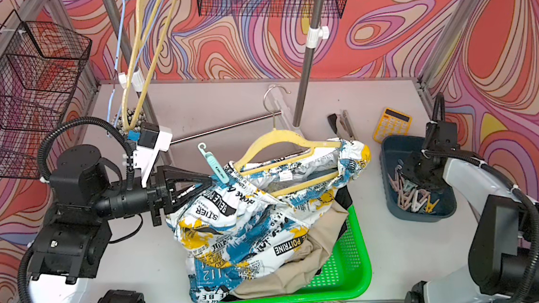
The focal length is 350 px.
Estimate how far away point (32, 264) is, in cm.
44.3
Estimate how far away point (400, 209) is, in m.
0.904
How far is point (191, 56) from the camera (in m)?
1.186
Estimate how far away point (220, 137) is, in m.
1.050
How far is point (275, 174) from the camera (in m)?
0.640
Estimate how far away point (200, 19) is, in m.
1.091
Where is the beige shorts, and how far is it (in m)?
(298, 271), 0.720 m
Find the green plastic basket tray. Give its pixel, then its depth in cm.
(345, 273), 82.0 cm
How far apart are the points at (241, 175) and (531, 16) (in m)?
0.770
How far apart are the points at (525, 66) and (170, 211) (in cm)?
87.2
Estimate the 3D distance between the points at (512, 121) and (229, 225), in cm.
75.6
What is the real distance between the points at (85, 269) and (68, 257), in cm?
2.7
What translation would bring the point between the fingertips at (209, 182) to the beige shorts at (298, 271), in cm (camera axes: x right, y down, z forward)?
16.9, 21.3, 14.7
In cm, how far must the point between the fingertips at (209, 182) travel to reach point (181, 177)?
5.2
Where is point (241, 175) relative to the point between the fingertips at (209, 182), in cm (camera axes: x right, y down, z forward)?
5.3, -0.8, 2.2
